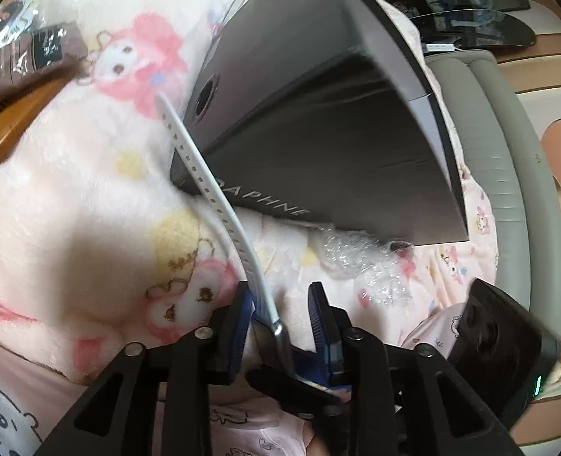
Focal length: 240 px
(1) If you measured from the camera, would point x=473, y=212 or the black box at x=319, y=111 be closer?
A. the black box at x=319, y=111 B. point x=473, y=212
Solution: A.
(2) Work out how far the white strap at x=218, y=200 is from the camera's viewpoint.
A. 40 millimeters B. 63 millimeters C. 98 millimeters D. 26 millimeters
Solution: C.
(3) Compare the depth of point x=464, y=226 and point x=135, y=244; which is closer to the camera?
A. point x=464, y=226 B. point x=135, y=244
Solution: B.
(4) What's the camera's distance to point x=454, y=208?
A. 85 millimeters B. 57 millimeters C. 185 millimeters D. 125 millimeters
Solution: D.
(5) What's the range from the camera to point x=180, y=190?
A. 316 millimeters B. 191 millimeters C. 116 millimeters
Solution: C.
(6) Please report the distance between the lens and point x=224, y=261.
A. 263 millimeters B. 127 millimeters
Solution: B.
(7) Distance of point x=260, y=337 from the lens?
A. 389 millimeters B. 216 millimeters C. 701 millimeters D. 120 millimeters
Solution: D.
